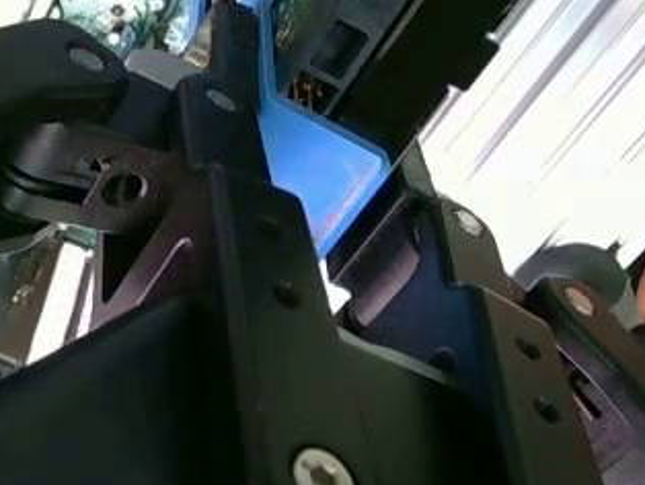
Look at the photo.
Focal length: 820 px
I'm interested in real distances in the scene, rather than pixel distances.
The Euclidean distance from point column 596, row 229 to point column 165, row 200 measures 0.478 meters.
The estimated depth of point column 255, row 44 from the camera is 0.139 meters.
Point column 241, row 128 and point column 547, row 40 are 0.388 meters apart.
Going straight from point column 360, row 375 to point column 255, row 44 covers 0.071 meters.
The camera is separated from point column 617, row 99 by 0.487 meters.
